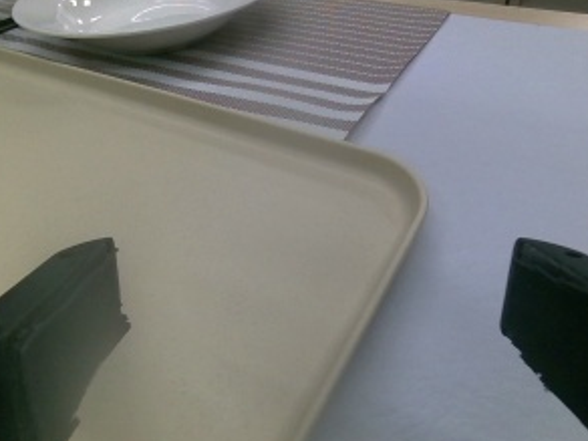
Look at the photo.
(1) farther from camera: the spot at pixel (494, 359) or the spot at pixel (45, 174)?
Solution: the spot at pixel (45, 174)
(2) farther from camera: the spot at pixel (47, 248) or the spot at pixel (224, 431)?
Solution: the spot at pixel (47, 248)
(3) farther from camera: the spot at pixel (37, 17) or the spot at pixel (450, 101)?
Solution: the spot at pixel (37, 17)
